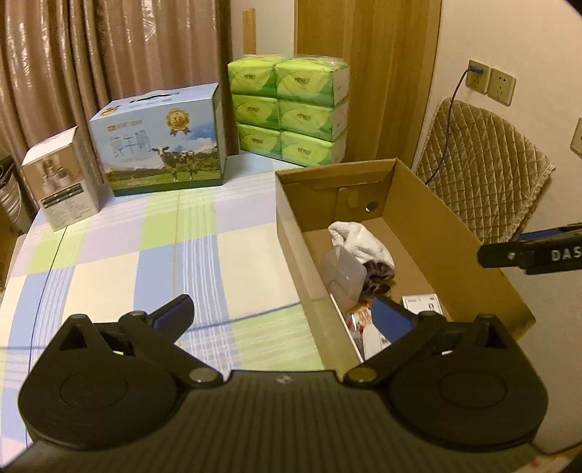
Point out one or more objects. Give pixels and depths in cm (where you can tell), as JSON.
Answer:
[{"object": "checked tablecloth", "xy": [146, 262], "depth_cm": 41.9}, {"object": "open cardboard box", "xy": [291, 233]}, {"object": "milk carton case", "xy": [160, 142], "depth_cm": 48.5}, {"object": "white cloth", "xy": [364, 242], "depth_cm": 38.9}, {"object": "quilted chair", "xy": [484, 182], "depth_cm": 59.5}, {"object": "dark hair scrunchie", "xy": [378, 278], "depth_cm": 37.7}]

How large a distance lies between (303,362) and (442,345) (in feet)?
0.863

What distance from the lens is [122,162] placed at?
0.496 meters

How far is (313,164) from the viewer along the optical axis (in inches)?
24.02

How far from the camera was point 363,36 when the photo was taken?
0.556m

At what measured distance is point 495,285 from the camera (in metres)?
0.250

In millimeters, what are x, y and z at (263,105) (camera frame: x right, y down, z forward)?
(-46, -286, 567)

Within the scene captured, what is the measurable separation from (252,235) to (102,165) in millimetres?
377

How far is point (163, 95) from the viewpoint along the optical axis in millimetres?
473

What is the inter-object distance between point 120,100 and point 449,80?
932mm

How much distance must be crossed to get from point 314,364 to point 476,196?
25.77 inches

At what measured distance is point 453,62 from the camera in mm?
606

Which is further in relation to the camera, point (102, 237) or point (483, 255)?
point (102, 237)

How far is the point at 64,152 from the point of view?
38.7 centimetres

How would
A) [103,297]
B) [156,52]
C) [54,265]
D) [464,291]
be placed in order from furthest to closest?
[156,52], [54,265], [103,297], [464,291]

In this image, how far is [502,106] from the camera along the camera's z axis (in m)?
0.508

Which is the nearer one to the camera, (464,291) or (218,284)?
(464,291)

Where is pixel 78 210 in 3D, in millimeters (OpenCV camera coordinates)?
(-453, -47, 473)
